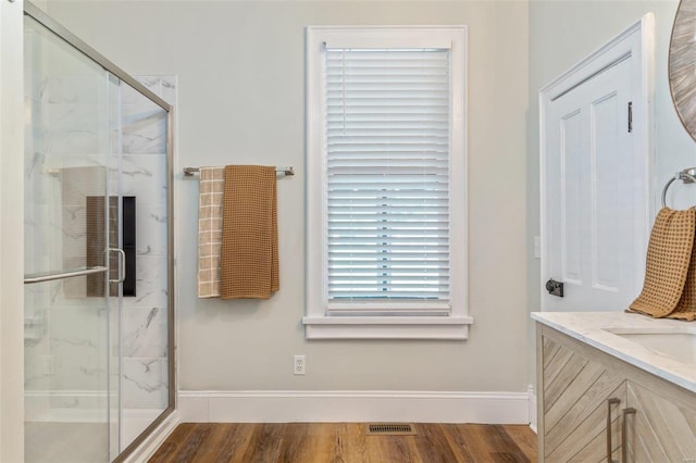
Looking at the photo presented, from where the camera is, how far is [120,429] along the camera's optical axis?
76.1 inches

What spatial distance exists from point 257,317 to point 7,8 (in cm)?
177

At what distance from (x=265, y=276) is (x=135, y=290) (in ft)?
2.42

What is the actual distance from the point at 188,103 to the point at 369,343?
5.84 feet

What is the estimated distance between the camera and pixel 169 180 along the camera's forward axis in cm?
243

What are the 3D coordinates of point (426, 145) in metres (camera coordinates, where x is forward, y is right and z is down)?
(2.48, 0.47, -0.51)

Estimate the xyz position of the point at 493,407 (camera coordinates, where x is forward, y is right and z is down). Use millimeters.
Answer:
(2453, 850, 1028)

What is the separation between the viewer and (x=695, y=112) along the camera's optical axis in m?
1.24

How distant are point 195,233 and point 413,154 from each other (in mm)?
1378

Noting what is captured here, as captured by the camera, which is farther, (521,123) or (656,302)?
(521,123)

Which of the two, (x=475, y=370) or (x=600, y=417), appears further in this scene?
(x=475, y=370)

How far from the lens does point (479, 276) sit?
8.16ft

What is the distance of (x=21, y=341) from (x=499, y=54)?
2.65m

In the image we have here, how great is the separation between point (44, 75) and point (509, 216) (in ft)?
7.60

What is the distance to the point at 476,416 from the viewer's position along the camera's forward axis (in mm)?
2455

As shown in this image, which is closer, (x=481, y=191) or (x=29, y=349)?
(x=29, y=349)

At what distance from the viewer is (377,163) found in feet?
8.13

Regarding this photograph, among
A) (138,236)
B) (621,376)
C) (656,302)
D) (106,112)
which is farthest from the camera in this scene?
(138,236)

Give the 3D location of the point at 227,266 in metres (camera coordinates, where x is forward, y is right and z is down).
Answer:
(2.36, -0.68, 0.20)

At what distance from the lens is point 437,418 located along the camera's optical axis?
2.45 metres

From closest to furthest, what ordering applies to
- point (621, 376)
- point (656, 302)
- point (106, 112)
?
point (621, 376) < point (656, 302) < point (106, 112)

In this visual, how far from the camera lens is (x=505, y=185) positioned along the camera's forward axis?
2.48 meters

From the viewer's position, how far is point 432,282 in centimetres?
247
